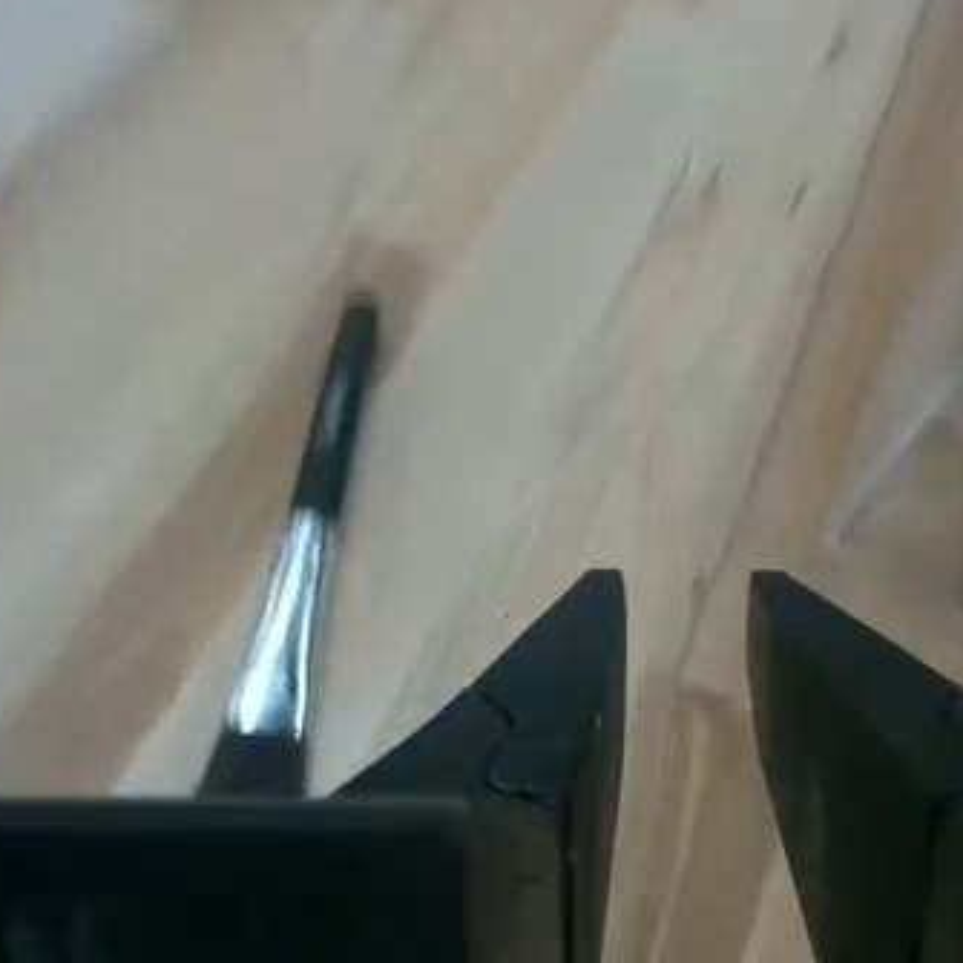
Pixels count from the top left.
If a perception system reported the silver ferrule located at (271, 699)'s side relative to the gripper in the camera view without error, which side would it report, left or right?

left

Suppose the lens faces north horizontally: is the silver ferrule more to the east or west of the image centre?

west

